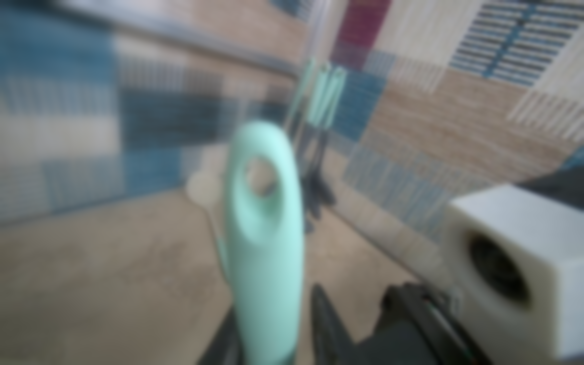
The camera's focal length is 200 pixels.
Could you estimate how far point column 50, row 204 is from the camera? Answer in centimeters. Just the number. 42.3
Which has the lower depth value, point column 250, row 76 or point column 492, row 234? point column 492, row 234
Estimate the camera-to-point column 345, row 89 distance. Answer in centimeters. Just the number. 67.2
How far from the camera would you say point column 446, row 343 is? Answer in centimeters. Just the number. 9.5
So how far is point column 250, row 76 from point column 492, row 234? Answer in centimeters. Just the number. 67.0
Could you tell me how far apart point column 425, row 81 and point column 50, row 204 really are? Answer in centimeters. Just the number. 90.4
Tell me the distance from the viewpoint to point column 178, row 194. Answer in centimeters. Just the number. 57.1
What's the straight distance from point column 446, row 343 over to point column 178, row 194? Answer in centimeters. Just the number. 60.2
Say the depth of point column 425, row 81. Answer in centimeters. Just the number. 52.8
